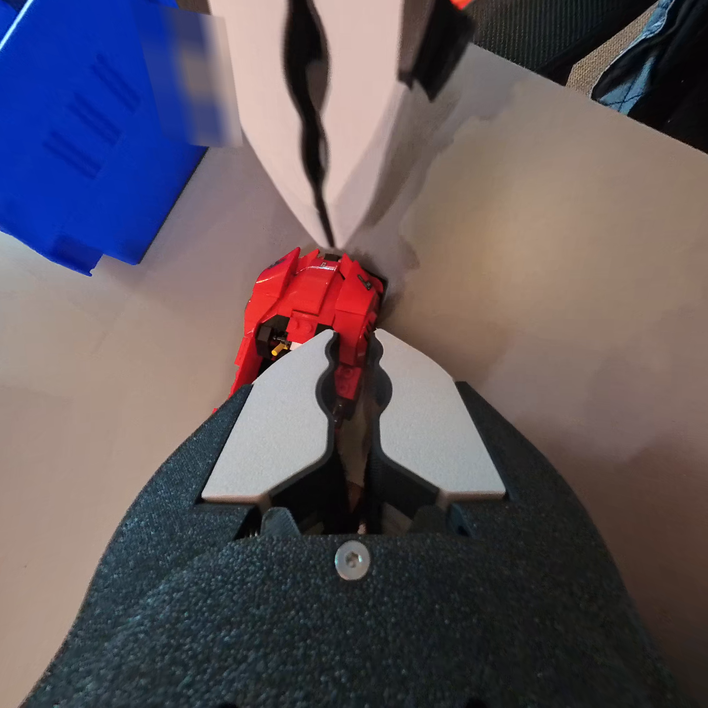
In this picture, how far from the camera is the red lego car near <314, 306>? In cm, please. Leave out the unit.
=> 15.0
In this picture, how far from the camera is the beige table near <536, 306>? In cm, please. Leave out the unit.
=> 14.9
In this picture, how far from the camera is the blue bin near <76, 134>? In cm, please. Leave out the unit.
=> 15.8
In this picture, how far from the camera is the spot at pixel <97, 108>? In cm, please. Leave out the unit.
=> 16.1
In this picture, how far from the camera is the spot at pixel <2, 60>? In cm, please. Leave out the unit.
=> 12.6
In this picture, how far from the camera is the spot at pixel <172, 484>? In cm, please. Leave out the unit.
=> 6.6
